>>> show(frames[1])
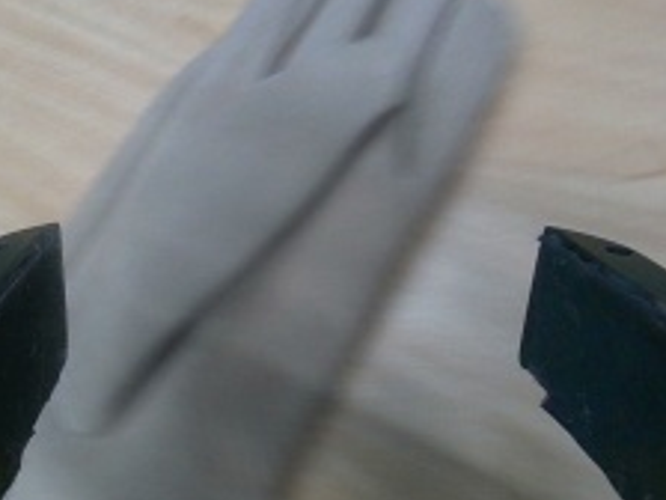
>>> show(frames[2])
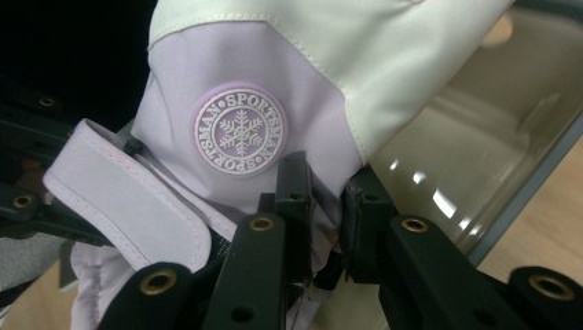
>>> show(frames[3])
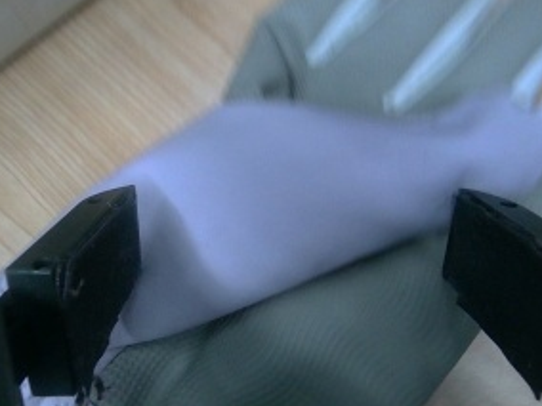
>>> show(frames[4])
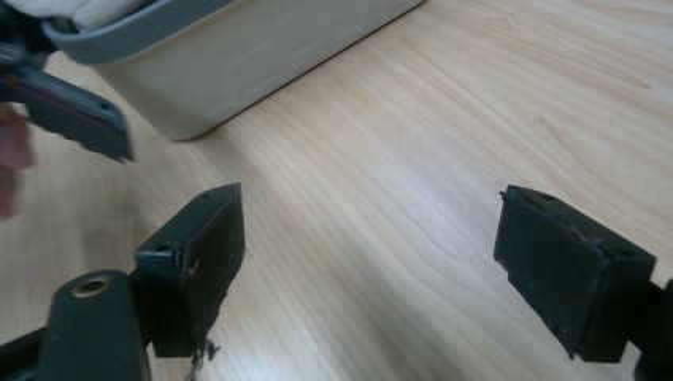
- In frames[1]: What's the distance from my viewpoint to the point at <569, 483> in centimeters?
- approximately 12.8 cm
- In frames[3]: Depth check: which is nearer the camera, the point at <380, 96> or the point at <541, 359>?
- the point at <541, 359>
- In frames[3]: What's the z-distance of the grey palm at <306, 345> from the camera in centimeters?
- approximately 9.9 cm
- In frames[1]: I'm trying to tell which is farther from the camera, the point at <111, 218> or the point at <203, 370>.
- the point at <111, 218>
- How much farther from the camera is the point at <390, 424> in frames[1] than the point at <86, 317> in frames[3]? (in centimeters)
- 6.6 cm
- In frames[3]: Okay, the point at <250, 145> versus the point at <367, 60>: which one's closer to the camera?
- the point at <250, 145>
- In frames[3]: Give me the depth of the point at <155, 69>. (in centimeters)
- approximately 15.3 cm
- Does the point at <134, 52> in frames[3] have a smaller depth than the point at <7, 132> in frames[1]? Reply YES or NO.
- YES
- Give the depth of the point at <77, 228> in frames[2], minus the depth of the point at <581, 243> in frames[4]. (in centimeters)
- 5.1 cm
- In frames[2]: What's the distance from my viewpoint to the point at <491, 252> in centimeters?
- approximately 18.2 cm
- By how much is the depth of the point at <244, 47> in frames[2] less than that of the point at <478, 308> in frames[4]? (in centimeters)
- 6.8 cm
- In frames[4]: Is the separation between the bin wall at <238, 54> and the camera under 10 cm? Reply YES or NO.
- NO
